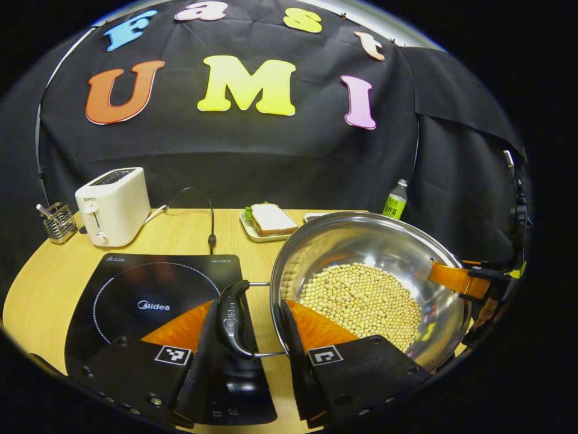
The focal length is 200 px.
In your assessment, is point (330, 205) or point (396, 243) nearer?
point (396, 243)

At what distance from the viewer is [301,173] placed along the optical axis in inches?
28.59

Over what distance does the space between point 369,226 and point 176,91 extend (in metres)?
0.726

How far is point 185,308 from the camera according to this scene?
0.206m

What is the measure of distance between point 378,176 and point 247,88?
27.85 inches

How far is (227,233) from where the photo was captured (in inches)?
18.83

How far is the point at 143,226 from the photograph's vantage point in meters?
0.425

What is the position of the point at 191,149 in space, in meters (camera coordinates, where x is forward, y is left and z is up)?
(0.562, 0.326, 0.268)

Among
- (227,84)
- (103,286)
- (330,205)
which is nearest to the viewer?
(103,286)

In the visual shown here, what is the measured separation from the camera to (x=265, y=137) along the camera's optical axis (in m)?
0.619

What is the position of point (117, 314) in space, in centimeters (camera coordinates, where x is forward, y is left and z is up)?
(14.7, 22.3, -15.5)

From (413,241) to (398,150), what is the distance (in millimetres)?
782

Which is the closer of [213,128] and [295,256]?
[295,256]

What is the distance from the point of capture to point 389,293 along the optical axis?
0.226 m

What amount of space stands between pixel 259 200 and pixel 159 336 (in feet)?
2.247

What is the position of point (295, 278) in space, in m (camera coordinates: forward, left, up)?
(0.204, -0.009, -0.076)

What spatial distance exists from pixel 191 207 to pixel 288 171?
39.7cm

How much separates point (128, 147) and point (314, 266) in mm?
718

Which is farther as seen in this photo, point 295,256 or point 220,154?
point 220,154

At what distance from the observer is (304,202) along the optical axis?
794mm

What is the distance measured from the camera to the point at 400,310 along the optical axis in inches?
7.87

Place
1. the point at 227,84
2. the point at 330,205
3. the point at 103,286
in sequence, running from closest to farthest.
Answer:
1. the point at 103,286
2. the point at 227,84
3. the point at 330,205

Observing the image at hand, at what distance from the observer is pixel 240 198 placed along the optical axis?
707 millimetres
